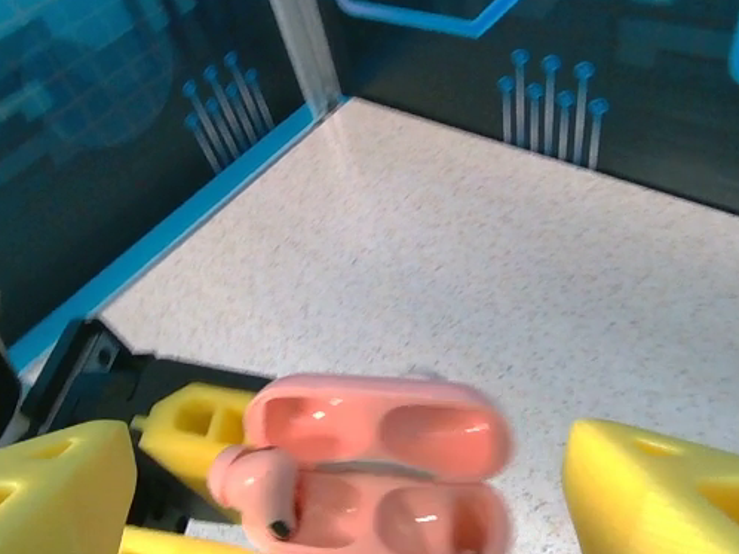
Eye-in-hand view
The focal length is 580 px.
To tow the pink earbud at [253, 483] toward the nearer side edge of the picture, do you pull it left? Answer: yes
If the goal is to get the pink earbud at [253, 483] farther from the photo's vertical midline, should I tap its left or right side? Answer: right
